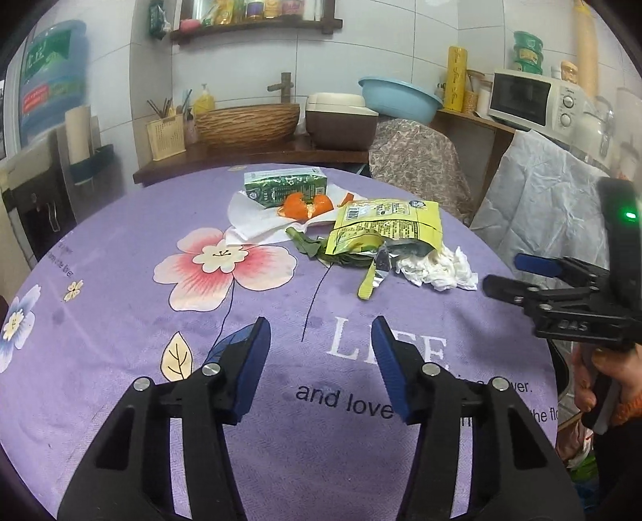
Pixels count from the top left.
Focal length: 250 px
Any idea how far the dark wooden counter seen at <249, 154> is from the blue basin seen at <399, 98>, in inches? Roughly is fine.
22 in
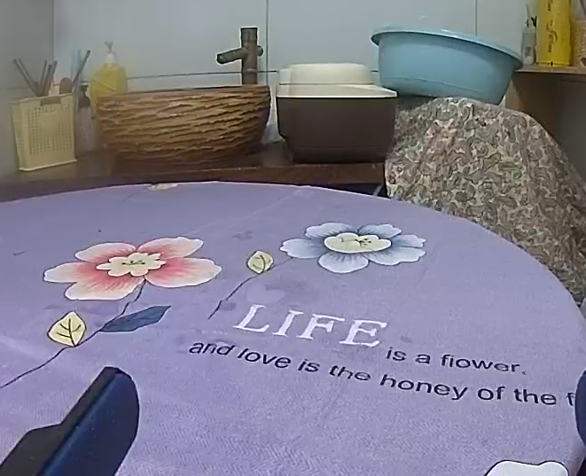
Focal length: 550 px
Any idea how far the point at <531, 90> is from the woven basket seen at <183, 124>, in inches? Roughly is fine.
41 in
